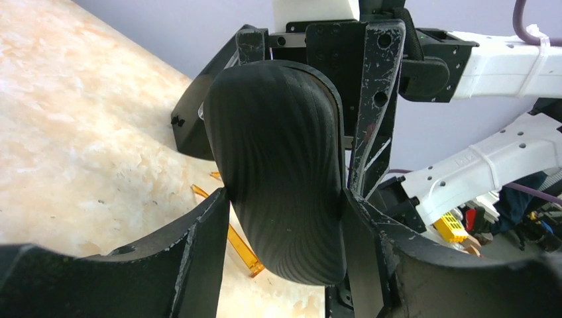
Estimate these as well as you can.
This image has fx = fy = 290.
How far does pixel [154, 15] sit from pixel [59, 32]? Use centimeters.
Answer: 20.0 centimeters.
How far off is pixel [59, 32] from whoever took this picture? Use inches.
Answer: 18.4 inches.
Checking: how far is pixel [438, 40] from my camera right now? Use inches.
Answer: 10.1 inches.
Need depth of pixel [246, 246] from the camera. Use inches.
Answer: 13.6 inches.
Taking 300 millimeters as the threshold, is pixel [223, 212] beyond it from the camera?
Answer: No.
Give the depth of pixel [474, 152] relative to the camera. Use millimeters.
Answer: 385 millimeters.
